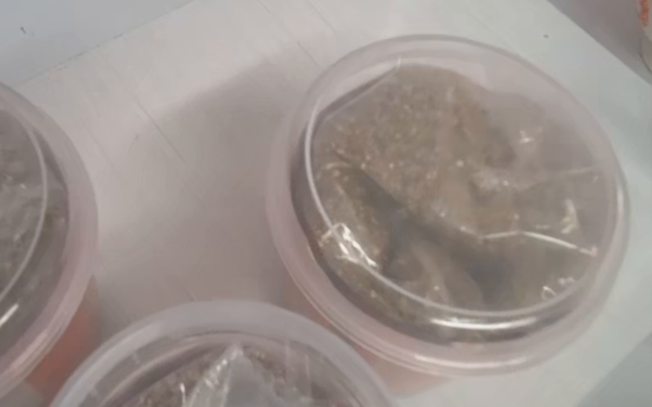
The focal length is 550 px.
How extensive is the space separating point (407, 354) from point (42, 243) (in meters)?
0.08

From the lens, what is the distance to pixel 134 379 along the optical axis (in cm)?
9.3

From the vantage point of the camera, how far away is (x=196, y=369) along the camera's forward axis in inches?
3.80

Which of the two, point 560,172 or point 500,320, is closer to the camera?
point 500,320

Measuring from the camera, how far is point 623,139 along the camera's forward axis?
0.24 meters

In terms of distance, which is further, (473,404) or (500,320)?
(473,404)

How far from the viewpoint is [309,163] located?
0.440ft

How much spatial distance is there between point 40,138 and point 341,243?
0.07m

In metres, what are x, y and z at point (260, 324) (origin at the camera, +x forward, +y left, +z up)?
(0.104, 0.013, -0.022)

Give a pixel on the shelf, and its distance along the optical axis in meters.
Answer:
(202, 123), 0.200 meters

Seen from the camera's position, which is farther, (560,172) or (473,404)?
(473,404)

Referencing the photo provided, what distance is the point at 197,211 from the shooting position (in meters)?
0.18

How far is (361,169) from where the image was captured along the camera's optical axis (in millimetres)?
135

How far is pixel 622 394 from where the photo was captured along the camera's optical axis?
255 mm

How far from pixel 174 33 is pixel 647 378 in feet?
0.79

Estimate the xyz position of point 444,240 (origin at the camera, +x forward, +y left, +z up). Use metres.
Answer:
(0.129, -0.025, -0.008)

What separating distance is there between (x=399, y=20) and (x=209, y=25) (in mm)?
82

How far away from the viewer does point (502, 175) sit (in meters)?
0.14
